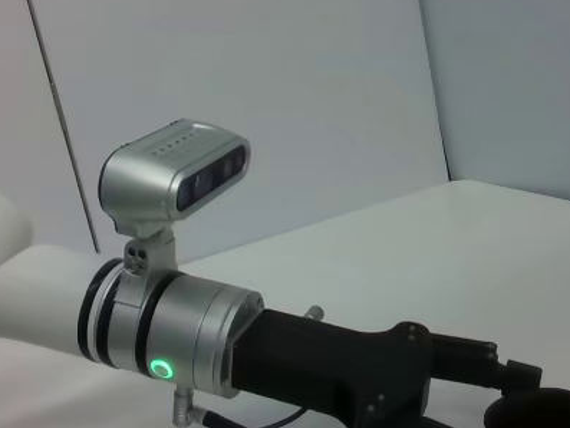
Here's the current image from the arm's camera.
The picture puts the spot at [293, 204] at a depth of 91.7 cm.
The spot at [229, 223] appears at a camera distance of 89.5 cm.
Between the spot at [521, 270] and the spot at [544, 397], the one that comes first in depth is the spot at [544, 397].
The camera is separated from the spot at [530, 321] by 57.6 cm.
